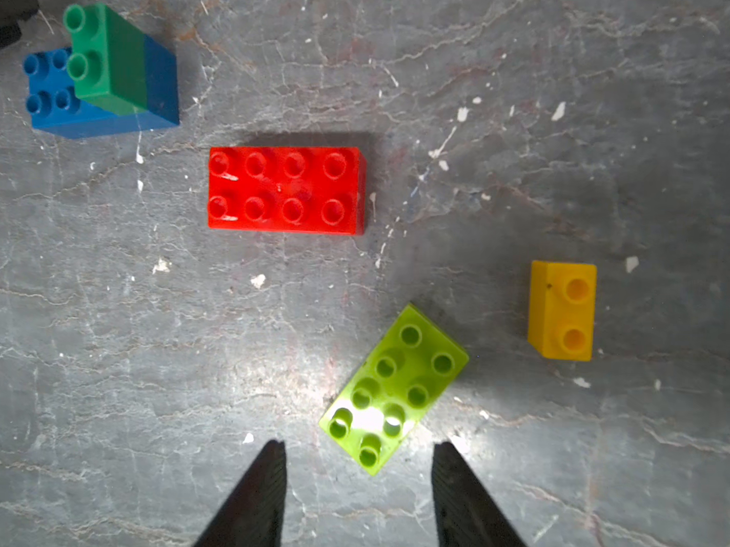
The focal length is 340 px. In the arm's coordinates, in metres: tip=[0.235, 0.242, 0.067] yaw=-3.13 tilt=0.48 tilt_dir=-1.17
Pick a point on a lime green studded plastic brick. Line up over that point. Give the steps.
Lime green studded plastic brick: pixel (417, 360)
Spot straight below the gripper: (387, 394)
Gap right in the image ~ 0.011 m
Gap up in the image ~ 0.014 m
Image right, in the arm's axes = (cos(yaw), sin(yaw)) = (cos(-3.13), sin(-3.13)) = (-1.000, -0.012)
Image up, in the arm's axes = (-sin(yaw), cos(yaw)) = (0.012, -1.000)
Move = gap right * image right + gap up * image up = 0.011 * (-1.000, -0.012) + 0.014 * (0.012, -1.000) = (-0.011, -0.014) m
New position = tip + move = (0.235, 0.242) + (-0.011, -0.014) = (0.224, 0.228) m
Distance to move = sqrt((-0.011)**2 + (-0.014)**2) = 0.018 m
Lined up before the move (within 0.02 m)? 0.018 < 0.02, so yes
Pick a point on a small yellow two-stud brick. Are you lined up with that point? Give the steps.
Small yellow two-stud brick: pixel (564, 283)
Spot straight below the gripper: (387, 394)
Gap right in the image ~ 0.061 m
Gap up in the image ~ 0.044 m
Image right, in the arm's axes = (cos(yaw), sin(yaw)) = (cos(-3.13), sin(-3.13)) = (-1.000, -0.012)
Image up, in the arm's axes = (-sin(yaw), cos(yaw)) = (0.012, -1.000)
Move = gap right * image right + gap up * image up = 0.061 * (-1.000, -0.012) + 0.044 * (0.012, -1.000) = (-0.060, -0.045) m
New position = tip + move = (0.235, 0.242) + (-0.060, -0.045) = (0.175, 0.197) m
Distance to move = sqrt((-0.060)**2 + (-0.045)**2) = 0.075 m
Lined up (within 0.02 m)? 0.075 >= 0.02, so no
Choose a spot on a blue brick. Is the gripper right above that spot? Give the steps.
Blue brick: pixel (68, 117)
Spot straight below the gripper: (387, 394)
Gap right in the image ~ -0.135 m
Gap up in the image ~ 0.106 m
Image right, in the arm's axes = (cos(yaw), sin(yaw)) = (cos(-3.13), sin(-3.13)) = (-1.000, -0.012)
Image up, in the arm's axes = (-sin(yaw), cos(yaw)) = (0.012, -1.000)
Move = gap right * image right + gap up * image up = -0.135 * (-1.000, -0.012) + 0.106 * (0.012, -1.000) = (0.136, -0.104) m
New position = tip + move = (0.235, 0.242) + (0.136, -0.104) = (0.371, 0.138) m
Distance to move = sqrt(0.136**2 + (-0.104)**2) = 0.171 m
Lined up (within 0.02 m)? 0.171 >= 0.02, so no
